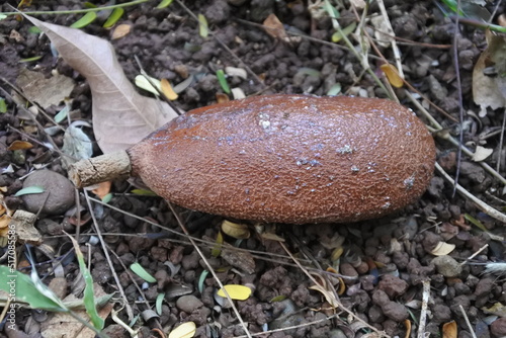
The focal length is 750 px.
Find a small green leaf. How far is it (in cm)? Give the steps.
Pixel: (88, 288)
Endpoints: (72, 237), (98, 329)
Apparent size = sqrt((98 - 72)**2 + (329 - 237)**2) = 96 px
True size ~ 3.4 cm
Depth = focal length * true size / apparent size = 750 * 3.4 / 96 = 26.6 cm
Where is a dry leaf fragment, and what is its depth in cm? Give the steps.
Pixel: (108, 88)
Endpoints: (25, 15), (143, 137)
Apparent size = sqrt((143 - 25)**2 + (137 - 15)**2) = 170 px
True size ~ 7.5 cm
Depth = focal length * true size / apparent size = 750 * 7.5 / 170 = 33.1 cm
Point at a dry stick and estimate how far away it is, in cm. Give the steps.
Pixel: (108, 257)
Endpoints: (83, 190), (131, 320)
Apparent size = sqrt((131 - 83)**2 + (320 - 190)**2) = 139 px
True size ~ 5.6 cm
Depth = focal length * true size / apparent size = 750 * 5.6 / 139 = 30.2 cm
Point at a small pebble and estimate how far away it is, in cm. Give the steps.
Pixel: (54, 191)
Endpoints: (23, 187), (75, 197)
Apparent size = sqrt((75 - 23)**2 + (197 - 187)**2) = 53 px
True size ~ 2.3 cm
Depth = focal length * true size / apparent size = 750 * 2.3 / 53 = 32.5 cm
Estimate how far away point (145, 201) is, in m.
0.334
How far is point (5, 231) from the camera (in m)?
0.313
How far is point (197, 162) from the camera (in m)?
0.299
